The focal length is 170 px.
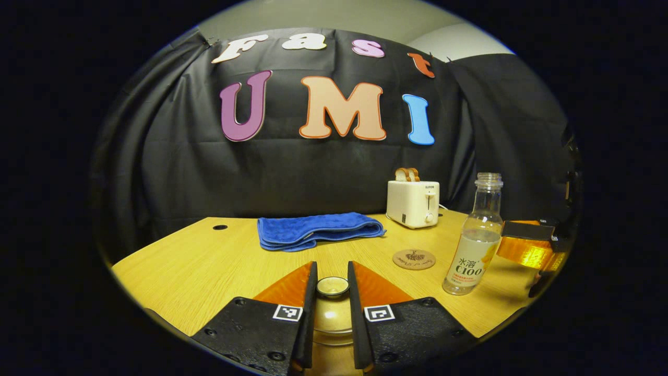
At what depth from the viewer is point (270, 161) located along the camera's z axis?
59.1 cm

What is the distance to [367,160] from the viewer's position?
64.1cm

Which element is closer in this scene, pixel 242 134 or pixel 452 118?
pixel 242 134

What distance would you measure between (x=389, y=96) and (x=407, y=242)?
0.68m

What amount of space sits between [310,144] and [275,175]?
184 millimetres

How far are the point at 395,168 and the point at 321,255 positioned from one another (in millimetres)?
509

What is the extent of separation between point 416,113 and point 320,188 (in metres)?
0.58

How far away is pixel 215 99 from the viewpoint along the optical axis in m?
0.50

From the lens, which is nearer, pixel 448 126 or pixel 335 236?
pixel 335 236

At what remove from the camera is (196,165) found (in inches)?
20.75

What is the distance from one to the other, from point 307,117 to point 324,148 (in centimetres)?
15.5

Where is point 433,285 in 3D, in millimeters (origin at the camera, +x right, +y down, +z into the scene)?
(157, 167, 182)

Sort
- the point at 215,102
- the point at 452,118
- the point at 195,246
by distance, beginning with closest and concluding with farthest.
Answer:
the point at 195,246 → the point at 215,102 → the point at 452,118

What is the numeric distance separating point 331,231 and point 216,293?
1.048 ft

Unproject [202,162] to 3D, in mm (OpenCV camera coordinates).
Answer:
(-545, -132, 536)

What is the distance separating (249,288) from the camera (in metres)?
0.19

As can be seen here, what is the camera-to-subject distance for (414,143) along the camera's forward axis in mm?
652

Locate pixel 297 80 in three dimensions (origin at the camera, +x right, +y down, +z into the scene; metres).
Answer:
(-0.145, -0.519, 0.540)

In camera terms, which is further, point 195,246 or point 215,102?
point 215,102

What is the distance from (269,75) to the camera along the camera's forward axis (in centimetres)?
44.6

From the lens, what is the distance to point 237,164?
0.58m

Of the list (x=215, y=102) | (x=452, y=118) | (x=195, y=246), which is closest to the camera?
(x=195, y=246)

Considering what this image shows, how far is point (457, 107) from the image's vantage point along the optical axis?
23.05 inches
